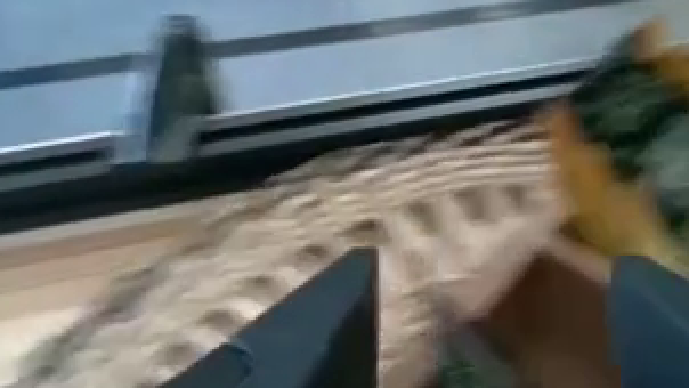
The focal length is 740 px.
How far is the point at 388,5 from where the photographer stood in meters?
1.883

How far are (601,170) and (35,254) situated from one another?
0.184 metres

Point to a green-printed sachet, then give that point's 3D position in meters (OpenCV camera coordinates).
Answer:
[649,156], at (0.078, -0.010, 0.181)

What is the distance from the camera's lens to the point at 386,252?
0.807ft

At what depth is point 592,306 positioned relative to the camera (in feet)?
0.575

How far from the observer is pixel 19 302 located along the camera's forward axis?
0.804ft

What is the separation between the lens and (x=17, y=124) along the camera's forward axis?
164.4cm

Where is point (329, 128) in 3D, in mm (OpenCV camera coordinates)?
(-4, -24, 272)

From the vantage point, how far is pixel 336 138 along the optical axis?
27.2cm

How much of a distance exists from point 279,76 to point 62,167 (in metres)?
1.458

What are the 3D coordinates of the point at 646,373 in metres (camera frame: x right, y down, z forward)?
(0.038, 0.022, 0.089)

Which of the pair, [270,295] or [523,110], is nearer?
[270,295]

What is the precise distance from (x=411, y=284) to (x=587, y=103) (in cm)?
8.3

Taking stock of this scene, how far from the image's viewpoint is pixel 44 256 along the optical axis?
0.844 feet

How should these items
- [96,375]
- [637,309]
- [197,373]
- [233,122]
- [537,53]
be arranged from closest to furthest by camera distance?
[197,373]
[637,309]
[96,375]
[233,122]
[537,53]

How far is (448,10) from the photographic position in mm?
1853

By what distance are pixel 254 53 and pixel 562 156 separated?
163.6 centimetres

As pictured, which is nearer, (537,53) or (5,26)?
(537,53)
